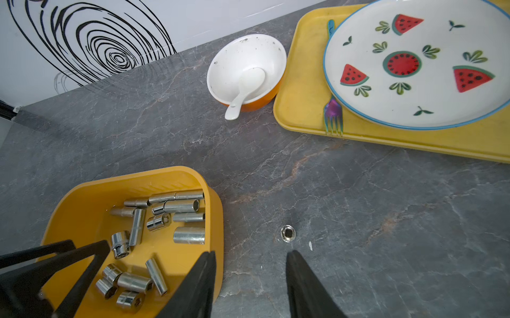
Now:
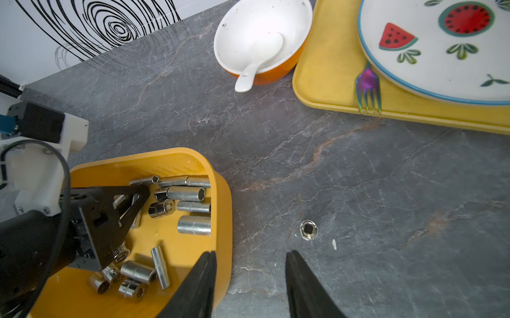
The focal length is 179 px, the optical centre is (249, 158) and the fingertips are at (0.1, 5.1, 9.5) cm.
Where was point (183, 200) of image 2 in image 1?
[178, 212]
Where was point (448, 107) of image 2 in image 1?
[393, 131]
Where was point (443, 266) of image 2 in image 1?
[395, 258]
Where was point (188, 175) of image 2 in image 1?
[184, 190]
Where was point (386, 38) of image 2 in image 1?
[346, 76]
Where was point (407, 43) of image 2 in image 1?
[361, 80]
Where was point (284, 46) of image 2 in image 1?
[265, 80]
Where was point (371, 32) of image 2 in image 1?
[333, 71]
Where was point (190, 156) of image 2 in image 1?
[186, 173]
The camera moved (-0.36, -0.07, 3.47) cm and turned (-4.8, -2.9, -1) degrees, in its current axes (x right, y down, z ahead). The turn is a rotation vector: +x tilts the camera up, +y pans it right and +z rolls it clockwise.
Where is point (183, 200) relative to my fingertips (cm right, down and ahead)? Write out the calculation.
In image 1: (178, 212)
Lens distortion: small
Corrected for the turn = (178, 212) rotated by (4.8, 2.9, 1) degrees = (189, 194)
Shift in x = 189 - 183 = 6 px, too small to triangulate
Depth by eye ≈ 22.9 cm
Right of the camera ≈ -8.5 cm
Down from the camera ≈ 5.0 cm
Offset = (right, down, depth) - fingertips = (-8.5, 5.0, 22.9) - (0.1, 5.1, 9.5) = (-8.6, -0.1, 13.4) cm
Would closing now pinch that exact spot? no
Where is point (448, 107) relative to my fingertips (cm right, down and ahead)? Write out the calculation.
In image 1: (393, 131)
Lens distortion: small
Corrected for the turn = (393, 131) rotated by (4.8, 2.9, 1) degrees = (412, 117)
Shift in x = 412 - 448 = -36 px
Pixels from centre = 412 - 249 = 163 px
Depth = (focal length × move right - pixels from centre × move ahead) / shift = (179 × (-0.36) - 163 × 3.47) / (-36) = (-64.44 - 565.61) / (-36) = -630.05 / (-36) = 17.5 cm
Right of the camera ≈ 19.6 cm
Down from the camera ≈ -4.7 cm
Offset = (right, down, depth) - fingertips = (19.6, -4.7, 17.5) - (0.1, 5.1, 9.5) = (19.5, -9.8, 8.0) cm
Would closing now pinch that exact spot? no
